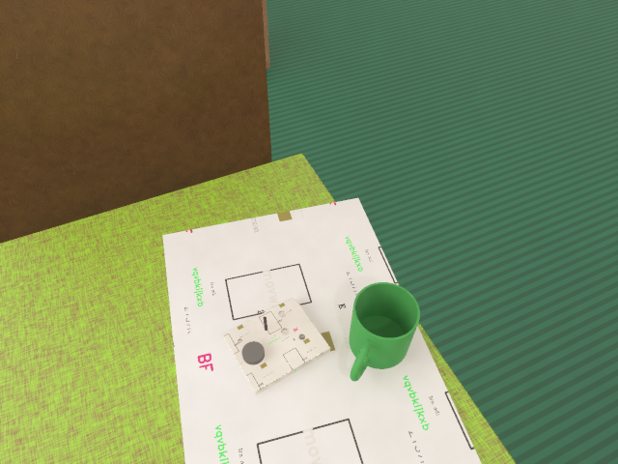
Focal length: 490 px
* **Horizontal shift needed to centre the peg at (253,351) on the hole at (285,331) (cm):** 4.9 cm
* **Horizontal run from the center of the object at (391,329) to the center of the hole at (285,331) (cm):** 11.9 cm
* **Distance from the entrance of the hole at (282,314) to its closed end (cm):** 0.3 cm
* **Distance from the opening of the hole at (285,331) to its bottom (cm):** 0.4 cm
